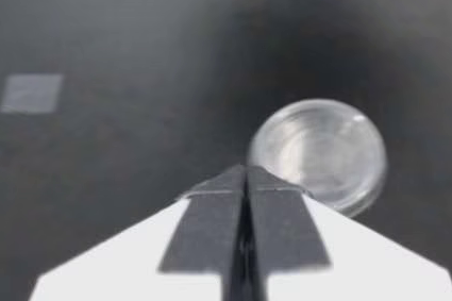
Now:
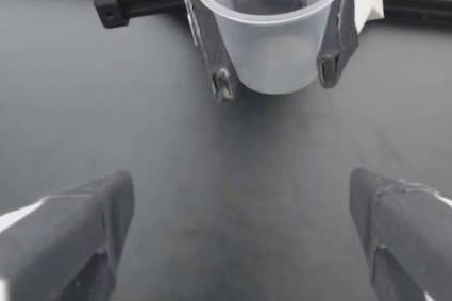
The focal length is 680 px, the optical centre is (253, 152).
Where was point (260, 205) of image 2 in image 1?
out of view
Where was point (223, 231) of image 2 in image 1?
[278, 8]
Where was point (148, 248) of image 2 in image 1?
[189, 39]
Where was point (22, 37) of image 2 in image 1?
out of view
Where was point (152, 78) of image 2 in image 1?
out of view
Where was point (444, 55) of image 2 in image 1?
out of view
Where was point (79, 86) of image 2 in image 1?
out of view
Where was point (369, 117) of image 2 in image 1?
out of view
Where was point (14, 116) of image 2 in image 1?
out of view
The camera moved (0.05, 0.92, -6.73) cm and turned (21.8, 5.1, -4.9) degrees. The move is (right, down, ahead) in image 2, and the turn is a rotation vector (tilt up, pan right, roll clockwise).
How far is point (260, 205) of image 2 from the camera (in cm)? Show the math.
Same point in image 1: out of view, so can't triangulate
Depth by eye ≈ 38.5 cm
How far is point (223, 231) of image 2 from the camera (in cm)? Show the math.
Same point in image 1: (278, 8)
Lens distortion: small
Without the rotation = (278, 8) rotated by (-21.8, -5.1, 4.9) degrees = (218, 270)
Shift in y = 270 - 231 = 39 px
Pixels from centre = 270 - 152 = 118 px
Depth = (focal length × move down - pixels from centre × move ahead) / shift = (680 × 0.92 - 118 × (-6.73)) / 39 = (625.6 - (-794.14)) / 39 = 1419.74 / 39 = 36.4 cm
